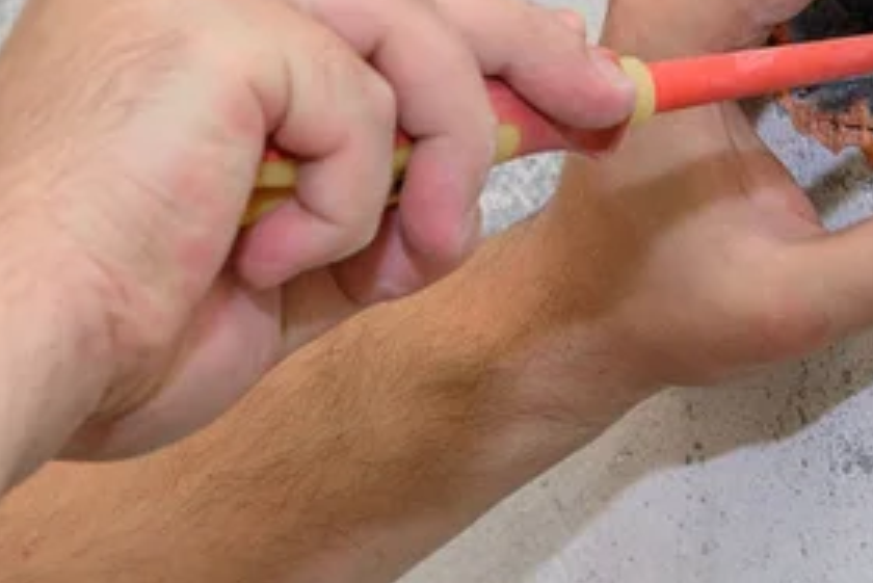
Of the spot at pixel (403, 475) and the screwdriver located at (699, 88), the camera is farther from the spot at pixel (403, 475).
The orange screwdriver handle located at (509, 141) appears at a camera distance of 0.56 meters.
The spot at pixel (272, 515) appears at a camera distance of 0.73 meters.
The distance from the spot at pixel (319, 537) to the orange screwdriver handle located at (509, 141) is 0.20 meters.
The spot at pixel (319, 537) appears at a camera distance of 0.72 meters.
